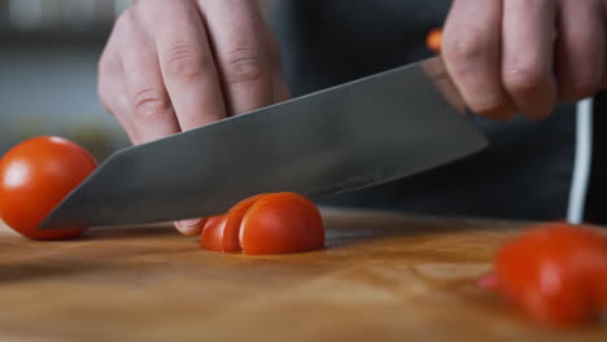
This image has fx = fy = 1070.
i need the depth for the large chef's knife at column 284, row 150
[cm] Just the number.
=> 48.7
